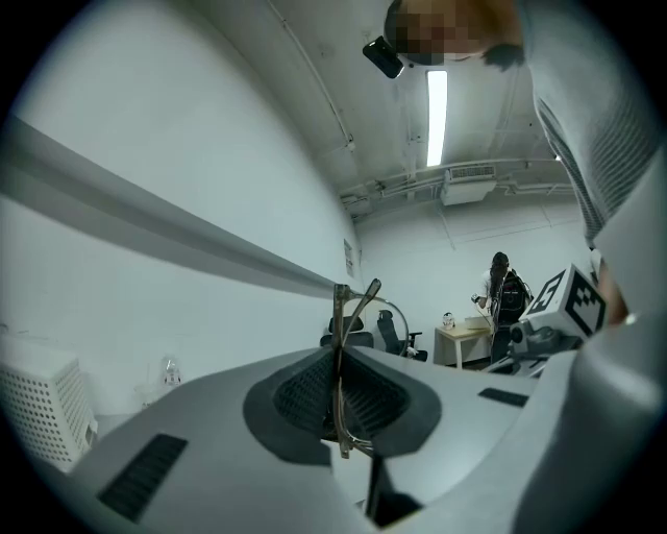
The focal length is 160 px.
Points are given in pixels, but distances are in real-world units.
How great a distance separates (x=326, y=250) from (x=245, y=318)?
1.075 metres

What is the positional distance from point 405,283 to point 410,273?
189 mm

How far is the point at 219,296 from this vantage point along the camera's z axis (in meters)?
0.650

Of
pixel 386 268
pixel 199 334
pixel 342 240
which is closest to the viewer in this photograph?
pixel 199 334

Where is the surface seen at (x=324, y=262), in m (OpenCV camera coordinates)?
(-0.092, -0.062, 1.532)

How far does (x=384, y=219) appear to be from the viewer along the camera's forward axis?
313.8 cm

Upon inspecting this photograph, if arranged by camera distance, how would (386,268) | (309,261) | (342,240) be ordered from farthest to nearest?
1. (386,268)
2. (342,240)
3. (309,261)

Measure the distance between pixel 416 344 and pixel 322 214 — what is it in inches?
99.56

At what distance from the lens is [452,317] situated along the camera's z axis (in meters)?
1.939

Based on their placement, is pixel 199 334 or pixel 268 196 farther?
pixel 268 196

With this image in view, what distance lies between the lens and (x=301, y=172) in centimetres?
137.9

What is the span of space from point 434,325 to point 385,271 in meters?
1.302

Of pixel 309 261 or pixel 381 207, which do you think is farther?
pixel 381 207

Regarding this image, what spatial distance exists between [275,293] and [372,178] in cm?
254.8

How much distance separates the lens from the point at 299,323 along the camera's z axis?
1.233m

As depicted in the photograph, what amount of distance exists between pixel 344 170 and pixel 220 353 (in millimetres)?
2604

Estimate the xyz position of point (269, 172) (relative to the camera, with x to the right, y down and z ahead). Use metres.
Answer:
(-0.432, -0.644, 0.911)

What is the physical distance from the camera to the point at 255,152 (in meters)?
0.791

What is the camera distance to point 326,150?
1.808 metres

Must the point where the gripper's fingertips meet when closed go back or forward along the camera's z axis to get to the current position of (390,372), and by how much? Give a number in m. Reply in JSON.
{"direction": "back", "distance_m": 0.044}

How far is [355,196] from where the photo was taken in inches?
105.42

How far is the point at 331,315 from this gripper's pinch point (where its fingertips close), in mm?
1831

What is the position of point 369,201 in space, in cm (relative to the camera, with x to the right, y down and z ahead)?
(68.5, -129.2, 285.4)

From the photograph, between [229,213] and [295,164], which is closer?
[229,213]

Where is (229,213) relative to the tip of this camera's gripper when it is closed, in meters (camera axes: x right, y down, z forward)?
(-0.478, -0.304, 0.501)

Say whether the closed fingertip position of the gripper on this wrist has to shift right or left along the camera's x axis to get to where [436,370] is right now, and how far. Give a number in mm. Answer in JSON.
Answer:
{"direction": "right", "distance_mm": 40}

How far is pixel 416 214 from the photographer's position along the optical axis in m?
2.871
